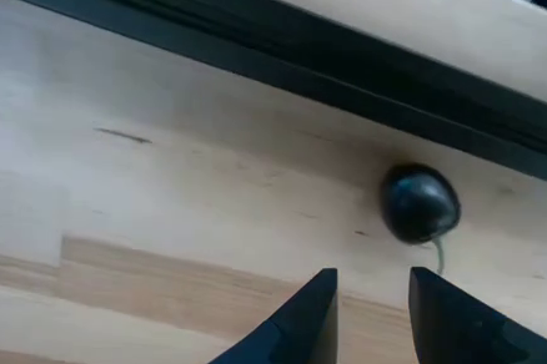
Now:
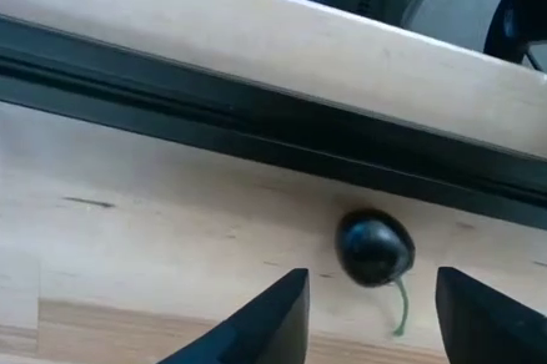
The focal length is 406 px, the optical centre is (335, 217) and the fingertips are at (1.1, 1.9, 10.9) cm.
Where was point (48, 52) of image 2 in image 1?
out of view
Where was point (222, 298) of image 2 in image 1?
[254, 250]
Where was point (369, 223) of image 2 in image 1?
[417, 178]
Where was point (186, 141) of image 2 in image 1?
[241, 71]
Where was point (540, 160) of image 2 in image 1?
out of view
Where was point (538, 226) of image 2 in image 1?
out of view
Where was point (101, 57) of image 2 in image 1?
out of view
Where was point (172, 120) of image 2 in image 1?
[230, 47]
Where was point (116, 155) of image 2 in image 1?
[158, 86]
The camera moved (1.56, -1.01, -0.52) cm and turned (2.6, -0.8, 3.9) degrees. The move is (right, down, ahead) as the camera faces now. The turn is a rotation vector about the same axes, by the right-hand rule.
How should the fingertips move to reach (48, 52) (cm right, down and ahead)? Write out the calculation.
Same point in image 1: out of view, so can't triangulate
Depth by eye: about 10.1 cm
Right of the camera: about -7.3 cm
Down from the camera: about -4.2 cm
Offset = (right, down, depth) - fingertips = (-7.3, -4.2, 10.1) - (1.1, 1.9, 10.9) = (-8.4, -6.1, -0.8) cm
Would closing now pinch that exact spot? no
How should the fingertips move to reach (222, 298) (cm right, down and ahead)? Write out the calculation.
Same point in image 1: (254, 250)
Lens distortion: small
Without the rotation = (254, 250) rotated by (-2.6, 0.8, -3.9) degrees = (263, 274)
Shift in x = 263 - 222 = 41 px
Pixels from centre = 263 - 335 = -72 px
Depth = (focal length * move right - pixels from centre * move ahead) / shift = (406 * 1.56 - (-72) * (-0.52)) / 41 = (633.36 - 37.44) / 41 = 595.92 / 41 = 14.5 cm
Right of the camera = (x - centre x) * depth / focal length = (222 - 335) * 14.5 / 406 = -4.0 cm
Down from the camera = (y - centre y) * depth / focal length = (298 - 217) * 14.5 / 406 = 2.9 cm
Offset = (right, down, depth) - fingertips = (-4.0, 2.9, 14.5) - (1.1, 1.9, 10.9) = (-5.1, 1.0, 3.6) cm
Would closing now pinch that exact spot? no
